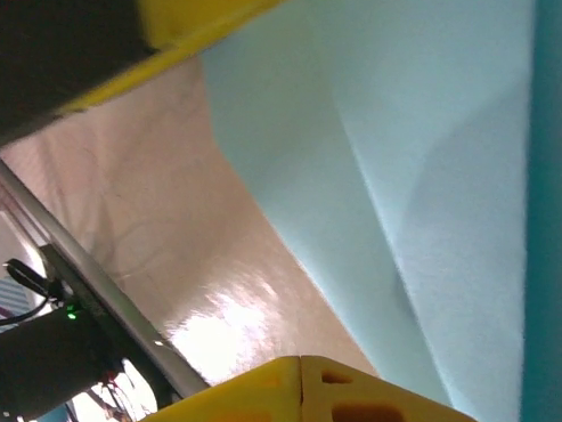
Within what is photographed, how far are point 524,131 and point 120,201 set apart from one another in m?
0.188

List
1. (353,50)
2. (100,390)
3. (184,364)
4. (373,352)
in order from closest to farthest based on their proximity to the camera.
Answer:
(353,50) < (373,352) < (184,364) < (100,390)

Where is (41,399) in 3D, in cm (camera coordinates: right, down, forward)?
(-15.1, 11.9, 28.4)

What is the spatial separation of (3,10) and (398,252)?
8.2 centimetres

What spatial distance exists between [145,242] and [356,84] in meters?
0.148

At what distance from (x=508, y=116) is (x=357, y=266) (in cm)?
5.0

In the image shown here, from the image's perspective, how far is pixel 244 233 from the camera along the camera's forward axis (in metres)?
0.141

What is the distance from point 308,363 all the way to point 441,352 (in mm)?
32

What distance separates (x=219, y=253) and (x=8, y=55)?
0.326ft

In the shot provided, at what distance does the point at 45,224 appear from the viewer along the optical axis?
37.6 cm

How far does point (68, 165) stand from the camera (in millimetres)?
263

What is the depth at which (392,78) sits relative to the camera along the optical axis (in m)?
0.084

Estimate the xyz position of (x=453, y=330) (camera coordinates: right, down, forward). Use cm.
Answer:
(3.6, 2.5, 9.2)

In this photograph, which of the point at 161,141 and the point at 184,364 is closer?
the point at 161,141

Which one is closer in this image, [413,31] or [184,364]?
[413,31]

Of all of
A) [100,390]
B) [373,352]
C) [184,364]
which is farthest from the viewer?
[100,390]

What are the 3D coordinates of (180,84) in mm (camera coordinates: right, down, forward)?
(-31, -39, 141)

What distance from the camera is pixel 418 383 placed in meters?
0.104

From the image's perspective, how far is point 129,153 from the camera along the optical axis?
0.190 m

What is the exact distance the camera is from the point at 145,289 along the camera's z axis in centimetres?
23.2

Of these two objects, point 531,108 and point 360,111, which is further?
point 360,111

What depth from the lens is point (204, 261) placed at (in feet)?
0.555

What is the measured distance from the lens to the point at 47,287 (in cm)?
35.4
